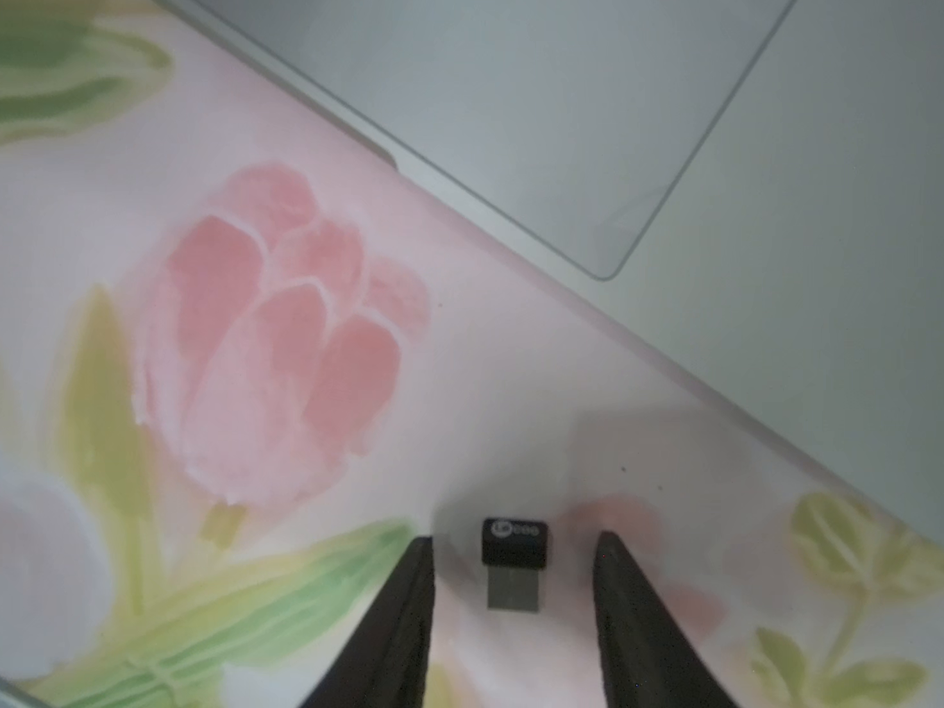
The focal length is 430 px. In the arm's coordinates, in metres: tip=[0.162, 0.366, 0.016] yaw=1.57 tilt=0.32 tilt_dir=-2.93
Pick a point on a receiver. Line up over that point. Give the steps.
Receiver: at (513, 542)
Where the gripper would land: (512, 560)
Gap right in the picture ≈ 0.000 m
Gap up in the picture ≈ 0.004 m
Picture right, in the arm's axes = (cos(yaw), sin(yaw)) = (cos(1.57), sin(1.57)) = (0.001, 1.000)
Picture up, in the arm's axes = (-sin(yaw), cos(yaw)) = (-1.000, 0.001)
Move = gap right × picture right + gap up × picture up = 0.000 × (0.001, 1.000) + 0.004 × (-1.000, 0.001) = (-0.004, 0.000) m
Goal = tip + move = (0.162, 0.366) + (-0.004, 0.000) = (0.158, 0.366) m
Length of the move = √((-0.004)² + 0.000²) = 0.004 m
Lined up before moving (within 0.02 m)? 0.004 < 0.02, so yes
